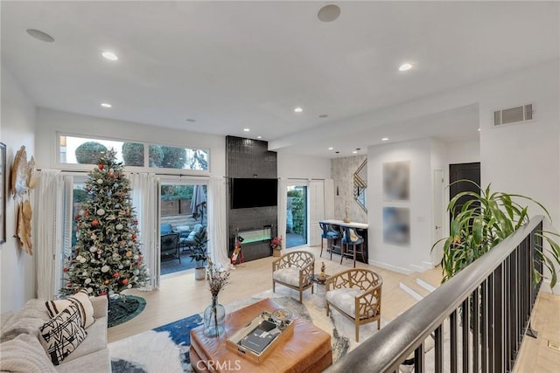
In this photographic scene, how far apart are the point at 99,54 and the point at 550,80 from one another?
4.43 meters

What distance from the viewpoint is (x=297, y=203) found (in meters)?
7.48

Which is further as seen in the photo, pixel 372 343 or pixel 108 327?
pixel 108 327

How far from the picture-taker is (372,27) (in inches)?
76.3

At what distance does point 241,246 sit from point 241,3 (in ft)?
16.4

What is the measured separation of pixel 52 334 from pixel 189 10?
111 inches

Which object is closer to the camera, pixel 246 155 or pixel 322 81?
pixel 322 81

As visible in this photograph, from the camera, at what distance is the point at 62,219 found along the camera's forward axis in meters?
3.78

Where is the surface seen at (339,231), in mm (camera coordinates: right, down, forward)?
(1527, 1154, 6277)

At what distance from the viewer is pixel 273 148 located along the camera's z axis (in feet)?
20.0

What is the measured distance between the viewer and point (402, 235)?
203 inches

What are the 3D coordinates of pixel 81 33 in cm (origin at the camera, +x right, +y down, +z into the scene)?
(-163, -126, 200)

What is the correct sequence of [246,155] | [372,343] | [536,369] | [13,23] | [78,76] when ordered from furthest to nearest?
[246,155]
[78,76]
[13,23]
[536,369]
[372,343]

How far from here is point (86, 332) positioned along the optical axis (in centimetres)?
234

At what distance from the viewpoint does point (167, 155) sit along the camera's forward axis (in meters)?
4.95

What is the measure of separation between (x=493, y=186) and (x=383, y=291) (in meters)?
2.43

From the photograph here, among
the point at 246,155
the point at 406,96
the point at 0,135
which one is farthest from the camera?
the point at 246,155

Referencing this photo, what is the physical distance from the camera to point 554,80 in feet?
7.92

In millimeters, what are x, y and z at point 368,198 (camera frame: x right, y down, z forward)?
(2101, 290, 5742)

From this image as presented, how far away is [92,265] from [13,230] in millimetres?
958

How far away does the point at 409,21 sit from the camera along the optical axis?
187 centimetres

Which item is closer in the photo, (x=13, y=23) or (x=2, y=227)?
(x=13, y=23)

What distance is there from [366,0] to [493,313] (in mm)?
1979
